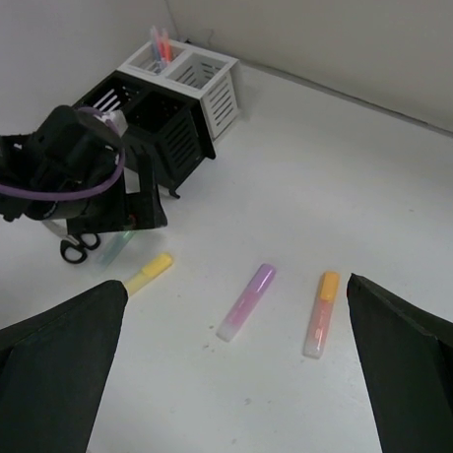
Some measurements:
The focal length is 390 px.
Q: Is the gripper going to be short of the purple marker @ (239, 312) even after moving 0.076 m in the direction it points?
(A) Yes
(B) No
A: A
